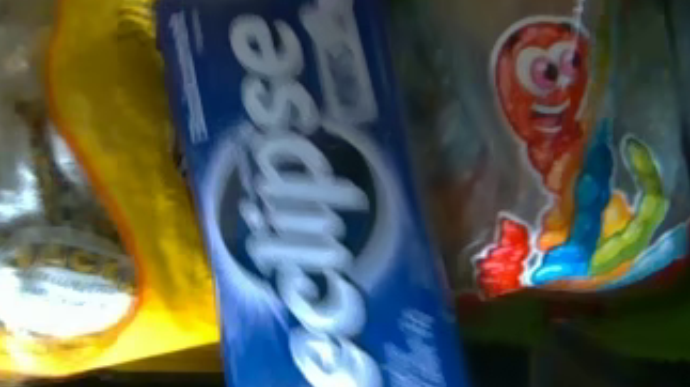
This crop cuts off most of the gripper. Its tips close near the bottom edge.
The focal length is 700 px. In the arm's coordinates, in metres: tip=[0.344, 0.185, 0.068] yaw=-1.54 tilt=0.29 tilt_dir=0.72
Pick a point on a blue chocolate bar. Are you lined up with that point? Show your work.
Blue chocolate bar: pixel (342, 353)
Spot straight below the gripper: (265, 324)
Gap right in the picture ≈ 0.013 m
Gap up in the picture ≈ -0.003 m
Picture right, in the arm's axes = (cos(yaw), sin(yaw)) = (cos(-1.54), sin(-1.54)) = (0.031, -1.000)
Picture up, in the arm's axes = (-sin(yaw), cos(yaw)) = (1.000, 0.031)
Move = gap right * picture right + gap up * picture up = 0.013 * (0.031, -1.000) + (-0.003) * (1.000, 0.031) = (-0.003, -0.013) m
New position = tip + move = (0.344, 0.185) + (-0.003, -0.013) = (0.341, 0.172) m
Length of the move = sqrt((-0.003)^2 + (-0.013)^2) = 0.013 m
Lined up (within 0.02 m)? 0.013 < 0.02, so yes
